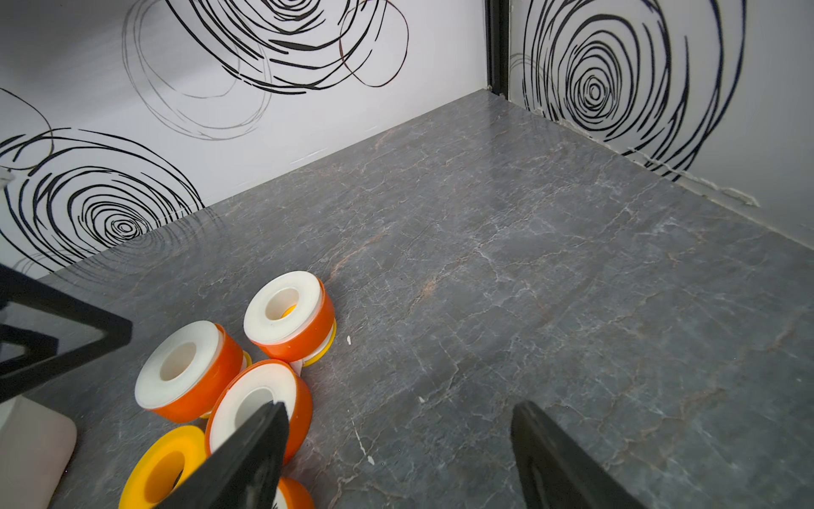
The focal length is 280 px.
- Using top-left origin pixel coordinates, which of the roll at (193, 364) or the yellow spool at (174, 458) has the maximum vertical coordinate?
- The yellow spool.
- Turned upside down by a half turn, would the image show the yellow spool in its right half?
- Yes.
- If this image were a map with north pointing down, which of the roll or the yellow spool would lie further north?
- The yellow spool.
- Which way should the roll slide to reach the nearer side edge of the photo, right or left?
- Left.
